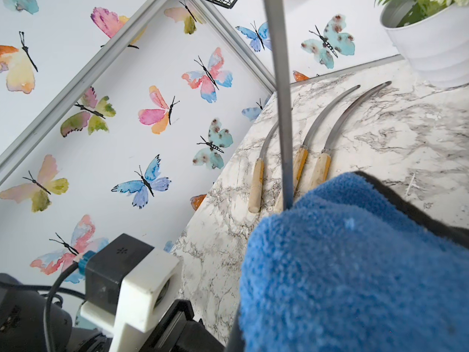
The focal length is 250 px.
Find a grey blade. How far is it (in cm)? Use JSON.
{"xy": [332, 103], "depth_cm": 50.6}
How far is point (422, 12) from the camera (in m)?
0.300
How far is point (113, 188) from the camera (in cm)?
64.1
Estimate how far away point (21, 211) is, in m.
0.551
